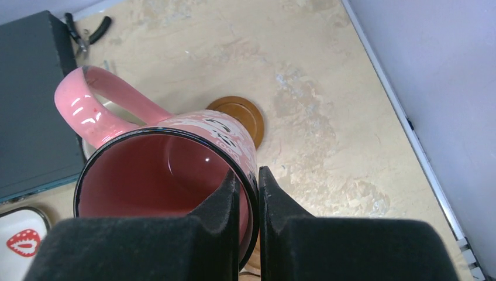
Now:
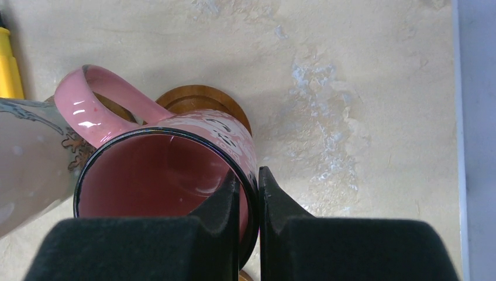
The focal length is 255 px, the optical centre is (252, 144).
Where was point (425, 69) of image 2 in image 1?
[350, 57]
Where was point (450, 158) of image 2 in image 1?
[385, 102]
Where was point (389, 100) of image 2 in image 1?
[336, 79]
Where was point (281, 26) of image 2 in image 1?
[263, 56]
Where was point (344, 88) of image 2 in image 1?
[307, 79]
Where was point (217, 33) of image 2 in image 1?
[230, 69]
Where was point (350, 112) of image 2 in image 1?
[315, 91]
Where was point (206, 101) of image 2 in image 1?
[232, 104]
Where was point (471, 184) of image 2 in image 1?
[408, 117]
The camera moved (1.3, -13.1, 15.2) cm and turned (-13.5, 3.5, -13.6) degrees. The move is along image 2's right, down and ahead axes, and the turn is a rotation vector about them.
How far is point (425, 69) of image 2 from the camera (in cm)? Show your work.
In image 1: (350, 57)
Lens distortion: small
With the camera's turn undone = (350, 57) rotated by (13.5, -3.5, 13.6) degrees = (368, 14)
Shift in x = 368 - 425 = -57 px
Pixels from centre = 368 - 252 = 116 px
Depth = (focal length · move right - pixels from centre · move ahead) / shift = (255 · 1.3 - 116 · 15.2) / (-57) = (331.5 - 1763.2) / (-57) = -1431.7 / (-57) = 25.1 cm
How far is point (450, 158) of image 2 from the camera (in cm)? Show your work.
In image 1: (385, 102)
Lens distortion: small
With the camera's turn undone = (385, 102) rotated by (13.5, -3.5, 13.6) degrees = (386, 72)
Shift in y = 72 - 158 = -86 px
Pixels from centre = 72 - 144 = -72 px
Depth = (focal length · move down - pixels from centre · move ahead) / shift = (255 · (-13.1) - (-72) · 15.2) / (-86) = (-3340.5 - (-1094.4)) / (-86) = -2246.1 / (-86) = 26.1 cm
